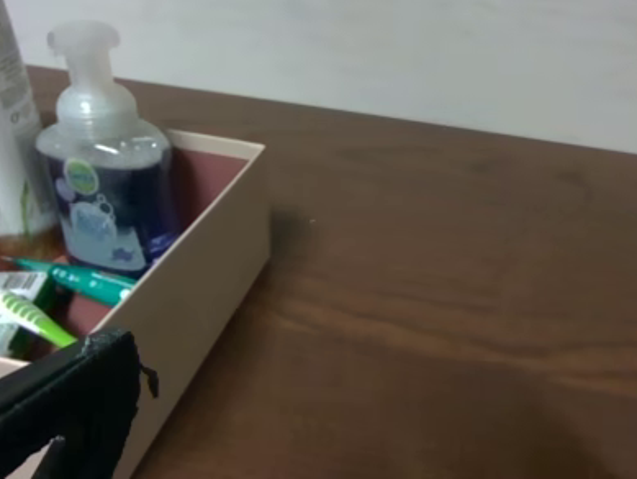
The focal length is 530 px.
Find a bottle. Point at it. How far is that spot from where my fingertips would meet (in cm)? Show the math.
Where the fingertips would meet: at (386, 376), depth ≈ 9.5 cm
Bottle: at (103, 150), depth ≈ 29.3 cm
Forward = object depth − fingertip depth = 29.3 − 9.5 = 19.8 cm
Right of the fingertips ≈ -15.7 cm
Down from the fingertips ≈ -5.2 cm
Distance = √(forward² + right² + down²) = √(19.8² + (-15.7)² + (-5.2)²) = 25.8 cm
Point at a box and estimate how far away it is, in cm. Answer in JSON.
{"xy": [180, 305], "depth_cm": 26.0}
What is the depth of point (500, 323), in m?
0.35
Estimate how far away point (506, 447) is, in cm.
27.2
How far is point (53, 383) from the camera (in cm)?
7.6
